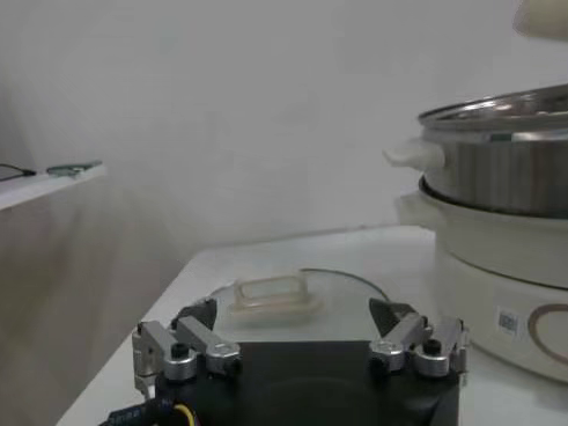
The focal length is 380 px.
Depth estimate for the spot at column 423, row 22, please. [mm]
630 millimetres
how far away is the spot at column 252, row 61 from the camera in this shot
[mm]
683 millimetres
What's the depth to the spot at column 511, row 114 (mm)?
476 millimetres
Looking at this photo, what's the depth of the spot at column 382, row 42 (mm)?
647 millimetres
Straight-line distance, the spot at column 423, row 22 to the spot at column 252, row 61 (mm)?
294 millimetres
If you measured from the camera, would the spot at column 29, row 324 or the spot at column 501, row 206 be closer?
The spot at column 501, row 206
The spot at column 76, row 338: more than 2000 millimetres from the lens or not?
No
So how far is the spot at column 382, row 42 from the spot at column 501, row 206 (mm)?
448 millimetres
